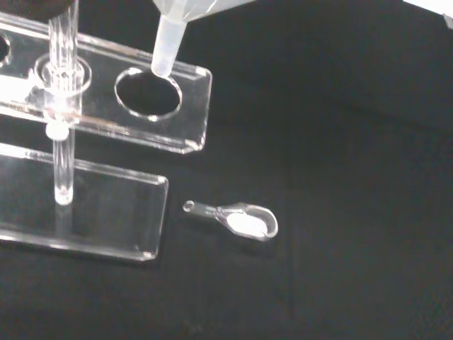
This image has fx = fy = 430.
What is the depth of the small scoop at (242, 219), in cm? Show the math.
True span ≈ 10.8 cm
Opposite edges: (183, 206), (277, 227)
Span in the image = √((277 − 183)² + (227 − 206)²) = 96 px
Distance = focal length × true span / span in the image = 430 × 10.8 / 96 = 48.4 cm
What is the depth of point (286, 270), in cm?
47.3
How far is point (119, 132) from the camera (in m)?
0.281
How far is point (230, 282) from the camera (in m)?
0.445
